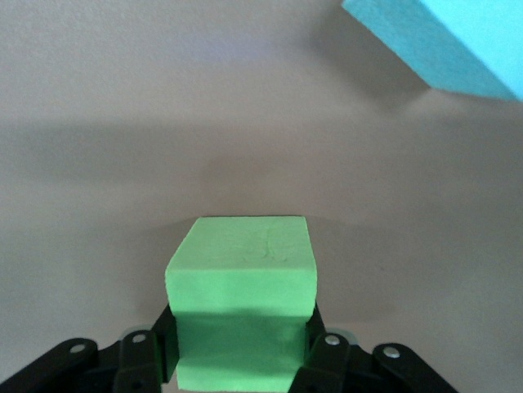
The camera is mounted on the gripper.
> Depth to the light blue block, please. Reply in plain English.
The light blue block lies at roughly 9.1 cm from the camera.
> To get my fingers lined up with the light blue block, which way and how far do I move sideways? Reply in plain English.
The lateral offset of the light blue block from the gripper fingertips is 6.8 cm to the right.
